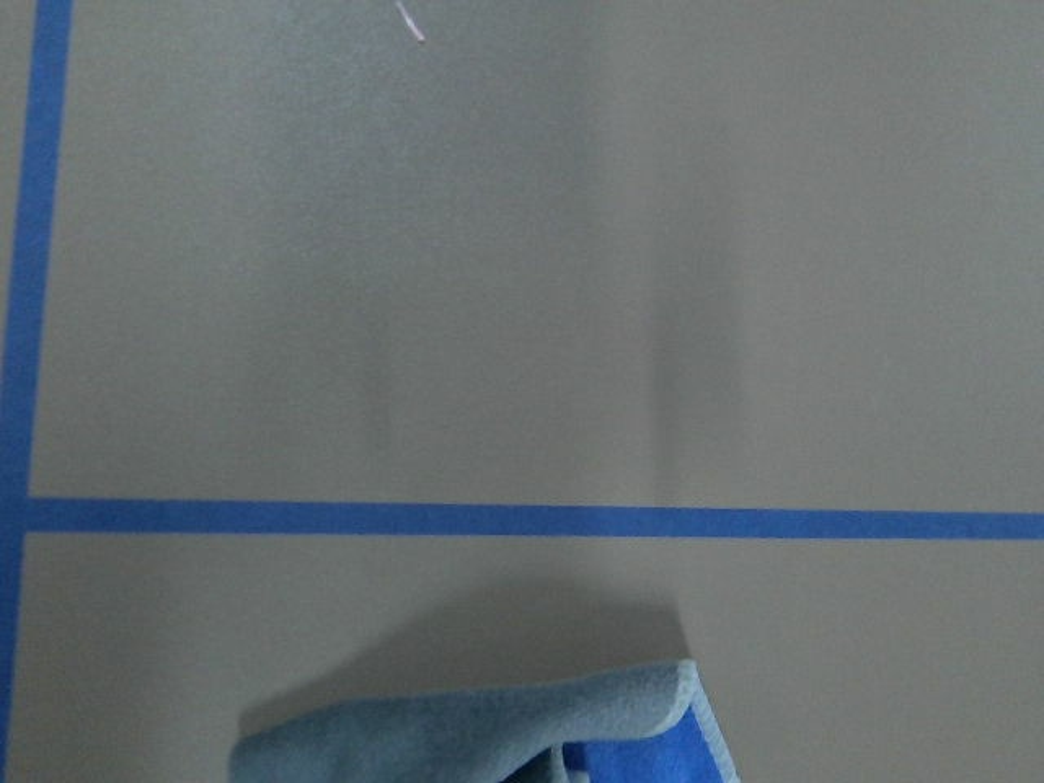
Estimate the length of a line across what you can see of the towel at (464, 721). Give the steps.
Real size ≈ 14.9 cm
Edges: (289, 721), (715, 721)
Size in pixels = 715 - 289 = 426 px
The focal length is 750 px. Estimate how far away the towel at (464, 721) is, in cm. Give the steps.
Depth = focal length · real size / size in pixels = 750 · 14.9 / 426 = 26.2 cm
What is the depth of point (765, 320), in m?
0.297
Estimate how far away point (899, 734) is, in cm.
30.9
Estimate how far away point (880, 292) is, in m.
0.308
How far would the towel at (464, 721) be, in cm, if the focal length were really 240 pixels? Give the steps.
Depth = focal length · real size / size in pixels = 240 · 14.9 / 426 = 8.4 cm
